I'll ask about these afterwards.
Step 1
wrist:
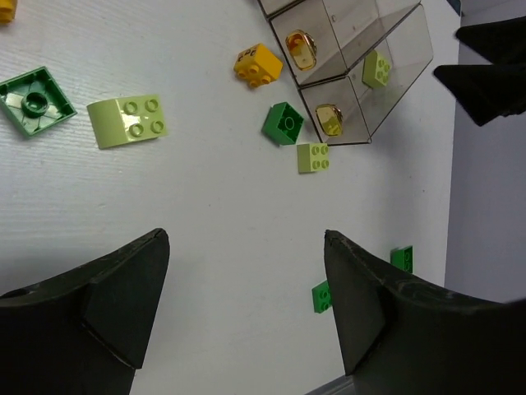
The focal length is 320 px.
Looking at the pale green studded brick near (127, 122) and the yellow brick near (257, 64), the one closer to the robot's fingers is the pale green studded brick.
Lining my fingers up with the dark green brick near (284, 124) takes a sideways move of 3.2 centimetres to the right.
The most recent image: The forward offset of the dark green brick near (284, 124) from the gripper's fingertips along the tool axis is 18.8 centimetres.
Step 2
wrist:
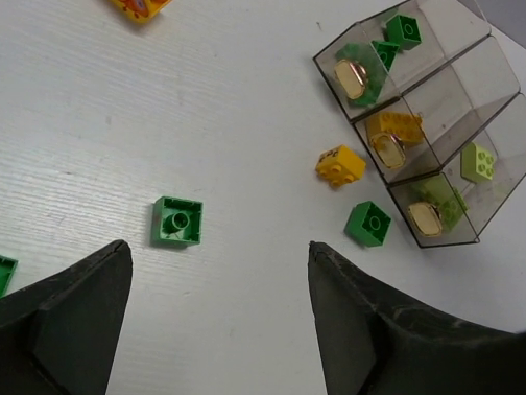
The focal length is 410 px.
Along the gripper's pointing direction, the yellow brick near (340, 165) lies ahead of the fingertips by 18.4 centimetres.
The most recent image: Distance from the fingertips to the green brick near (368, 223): 27.4 centimetres.
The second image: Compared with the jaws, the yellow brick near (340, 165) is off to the right.
